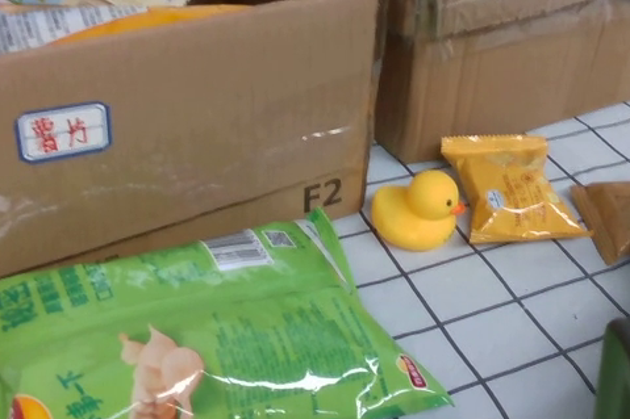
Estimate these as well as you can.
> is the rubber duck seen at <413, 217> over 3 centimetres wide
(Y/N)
Y
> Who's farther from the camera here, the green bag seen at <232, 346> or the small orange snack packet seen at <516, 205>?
the small orange snack packet
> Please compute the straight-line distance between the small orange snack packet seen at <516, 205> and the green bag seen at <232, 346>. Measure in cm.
~21.0 centimetres
